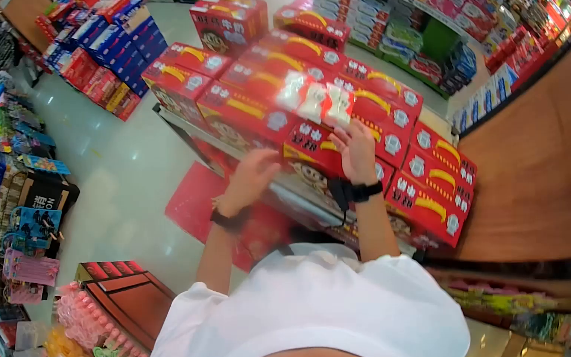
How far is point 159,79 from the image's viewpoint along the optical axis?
0.592 meters

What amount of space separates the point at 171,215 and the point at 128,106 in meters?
1.100

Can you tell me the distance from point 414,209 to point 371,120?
257mm

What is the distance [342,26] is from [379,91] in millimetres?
295

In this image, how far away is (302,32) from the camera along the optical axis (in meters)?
0.678

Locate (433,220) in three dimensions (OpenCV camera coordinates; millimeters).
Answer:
(383, 107, 496)

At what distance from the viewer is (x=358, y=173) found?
41.8 cm

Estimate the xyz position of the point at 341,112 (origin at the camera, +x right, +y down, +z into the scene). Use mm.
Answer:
(135, -158, 522)

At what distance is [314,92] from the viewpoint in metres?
0.541

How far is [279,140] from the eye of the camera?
553 millimetres

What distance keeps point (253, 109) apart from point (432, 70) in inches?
76.13

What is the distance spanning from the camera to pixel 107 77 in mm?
1268

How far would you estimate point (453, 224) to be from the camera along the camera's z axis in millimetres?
495

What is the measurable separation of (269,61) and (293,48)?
0.316 feet

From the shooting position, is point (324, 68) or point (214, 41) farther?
point (214, 41)

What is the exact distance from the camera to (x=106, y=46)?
1.072 meters

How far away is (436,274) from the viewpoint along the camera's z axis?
28.16 inches

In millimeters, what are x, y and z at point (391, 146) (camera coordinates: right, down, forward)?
(276, -83, 545)

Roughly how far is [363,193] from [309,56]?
0.452 m
